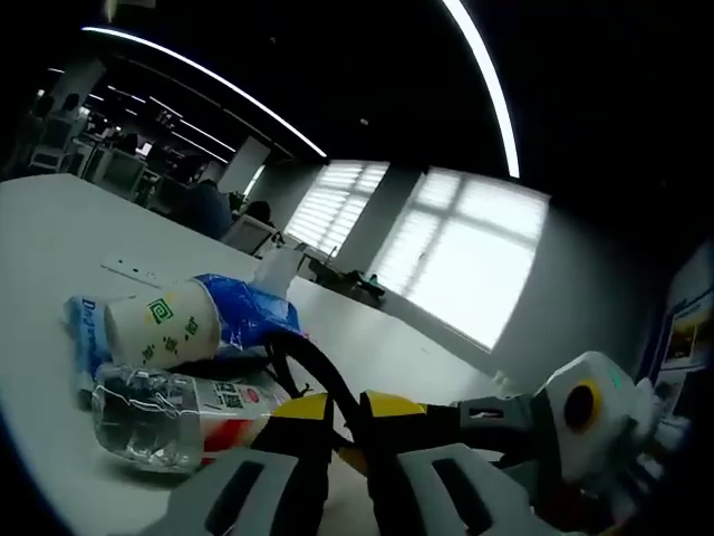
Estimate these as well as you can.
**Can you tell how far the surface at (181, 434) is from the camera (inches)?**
Approximately 3.2 in

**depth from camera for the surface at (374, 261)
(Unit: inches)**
Approximately 117.1 in

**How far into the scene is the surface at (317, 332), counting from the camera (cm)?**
Approximately 51.0 cm

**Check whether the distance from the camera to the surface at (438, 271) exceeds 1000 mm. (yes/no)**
Yes

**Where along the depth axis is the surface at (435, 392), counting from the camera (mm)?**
Approximately 503 mm

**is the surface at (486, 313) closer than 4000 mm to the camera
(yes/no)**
Yes

